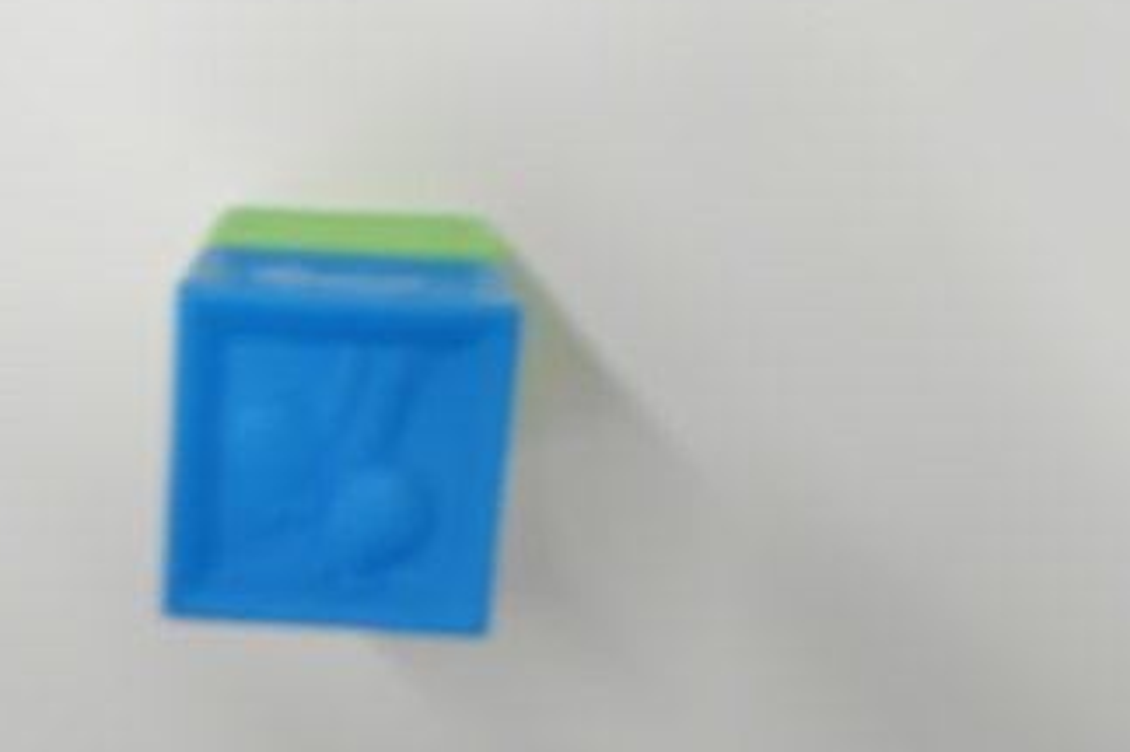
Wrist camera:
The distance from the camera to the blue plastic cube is 0.273 meters.
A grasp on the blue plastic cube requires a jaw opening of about 0.052 meters.
